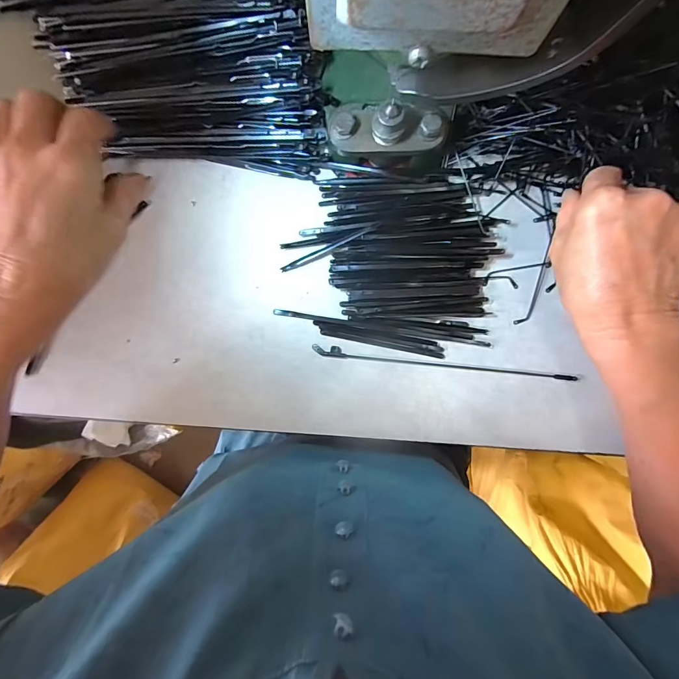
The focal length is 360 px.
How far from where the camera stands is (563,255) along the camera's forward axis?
234 mm

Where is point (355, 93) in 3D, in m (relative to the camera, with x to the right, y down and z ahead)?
(0.011, -0.184, 0.271)

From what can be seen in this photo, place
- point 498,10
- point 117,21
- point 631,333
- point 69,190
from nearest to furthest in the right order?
point 498,10 → point 69,190 → point 631,333 → point 117,21

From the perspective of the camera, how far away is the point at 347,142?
10.28 inches

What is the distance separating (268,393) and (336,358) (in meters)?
0.06

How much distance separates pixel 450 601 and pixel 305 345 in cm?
18.7

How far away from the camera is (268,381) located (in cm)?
29.3

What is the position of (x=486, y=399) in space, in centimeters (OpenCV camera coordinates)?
(11.6, 4.7, 29.0)

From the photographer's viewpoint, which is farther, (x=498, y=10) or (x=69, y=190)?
(x=69, y=190)

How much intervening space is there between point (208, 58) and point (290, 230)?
13.1 centimetres

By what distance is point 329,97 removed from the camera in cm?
26.6

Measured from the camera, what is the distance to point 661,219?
0.658 ft

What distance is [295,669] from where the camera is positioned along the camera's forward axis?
144 millimetres

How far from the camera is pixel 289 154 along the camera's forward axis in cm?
28.6

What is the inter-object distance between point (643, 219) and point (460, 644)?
23.4 centimetres

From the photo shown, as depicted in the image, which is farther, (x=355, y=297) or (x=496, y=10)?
(x=355, y=297)

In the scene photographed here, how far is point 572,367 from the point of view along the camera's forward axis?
11.39 inches

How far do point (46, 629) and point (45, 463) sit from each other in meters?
0.79

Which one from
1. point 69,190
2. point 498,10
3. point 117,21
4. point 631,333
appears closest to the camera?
point 498,10

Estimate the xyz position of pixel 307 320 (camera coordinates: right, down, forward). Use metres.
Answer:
(-0.027, -0.015, 0.296)

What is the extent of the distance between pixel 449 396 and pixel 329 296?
0.12 meters

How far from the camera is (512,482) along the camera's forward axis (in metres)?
0.80

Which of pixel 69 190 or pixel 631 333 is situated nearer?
pixel 69 190
